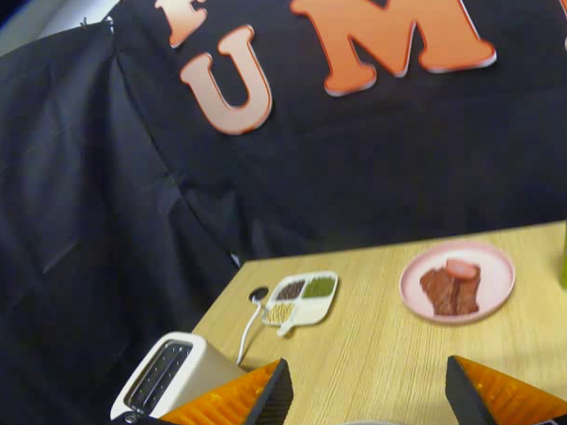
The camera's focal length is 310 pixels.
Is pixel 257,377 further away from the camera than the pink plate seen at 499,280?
no
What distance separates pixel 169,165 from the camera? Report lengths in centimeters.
109.3 cm
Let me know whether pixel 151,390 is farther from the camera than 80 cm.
no
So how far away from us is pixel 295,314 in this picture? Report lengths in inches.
22.6 in
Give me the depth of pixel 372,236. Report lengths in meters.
0.820 m
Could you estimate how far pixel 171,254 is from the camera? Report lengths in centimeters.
107.2 cm
